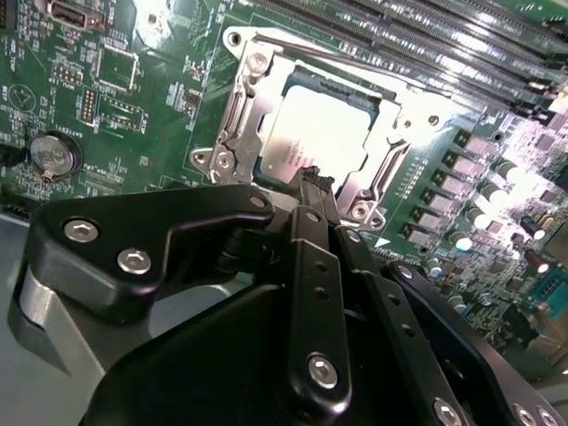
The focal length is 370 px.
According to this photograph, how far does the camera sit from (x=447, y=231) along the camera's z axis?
0.630 ft

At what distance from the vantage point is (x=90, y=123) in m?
0.171

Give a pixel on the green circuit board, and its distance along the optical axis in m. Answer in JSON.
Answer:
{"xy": [152, 105], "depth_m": 0.167}

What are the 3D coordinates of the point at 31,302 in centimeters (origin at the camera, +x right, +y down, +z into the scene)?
(-5.2, 1.8, 7.5)

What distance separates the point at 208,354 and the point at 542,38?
172 millimetres

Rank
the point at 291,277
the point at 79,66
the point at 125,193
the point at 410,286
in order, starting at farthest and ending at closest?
the point at 125,193 → the point at 79,66 → the point at 410,286 → the point at 291,277

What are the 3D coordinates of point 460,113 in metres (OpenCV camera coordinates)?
(0.079, -0.044, 0.164)

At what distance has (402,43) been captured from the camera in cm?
15.0

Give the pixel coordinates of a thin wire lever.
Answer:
(300,51)

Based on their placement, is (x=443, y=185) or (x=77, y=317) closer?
(x=77, y=317)

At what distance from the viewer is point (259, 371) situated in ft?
0.218

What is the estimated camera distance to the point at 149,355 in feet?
0.198

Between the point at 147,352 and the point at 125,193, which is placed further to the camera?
the point at 125,193

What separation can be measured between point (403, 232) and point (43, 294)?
0.163 metres

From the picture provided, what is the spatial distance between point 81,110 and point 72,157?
0.075ft

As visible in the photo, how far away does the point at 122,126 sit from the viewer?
0.172 m

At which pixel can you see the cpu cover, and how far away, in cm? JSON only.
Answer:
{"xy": [237, 115], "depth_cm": 16.2}

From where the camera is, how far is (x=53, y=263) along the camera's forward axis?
0.223ft

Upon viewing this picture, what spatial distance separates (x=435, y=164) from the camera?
0.175 meters

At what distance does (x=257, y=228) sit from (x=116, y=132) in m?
0.104
